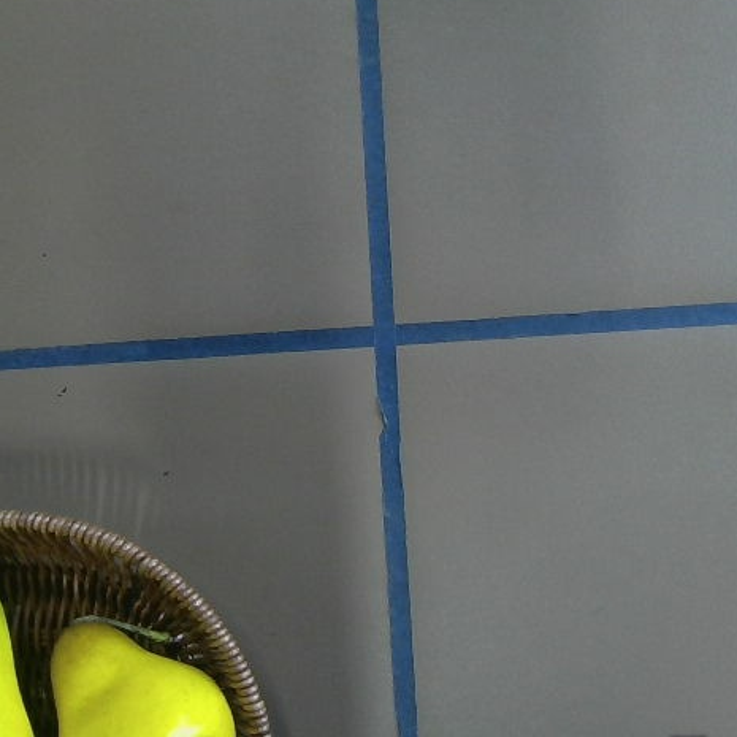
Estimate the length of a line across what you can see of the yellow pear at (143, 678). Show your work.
Physical size: about 6.6 cm
Edge pixels: (51, 678), (210, 678)
Size in the image = 210 - 51 = 159 px
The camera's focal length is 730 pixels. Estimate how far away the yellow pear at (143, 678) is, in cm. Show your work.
Distance = focal length * physical size / size in the image = 730 * 6.6 / 159 = 30.3 cm
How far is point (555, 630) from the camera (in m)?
0.337
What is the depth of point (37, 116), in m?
0.359
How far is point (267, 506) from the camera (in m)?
0.348
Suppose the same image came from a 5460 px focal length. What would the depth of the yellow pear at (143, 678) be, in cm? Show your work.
Distance = focal length * physical size / size in the image = 5460 * 6.6 / 159 = 226.6 cm
